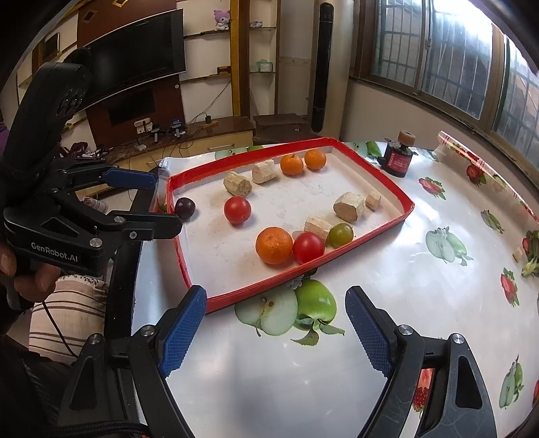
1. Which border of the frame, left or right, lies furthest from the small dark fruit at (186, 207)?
right
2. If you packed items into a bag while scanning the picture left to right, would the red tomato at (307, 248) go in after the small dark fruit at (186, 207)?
yes
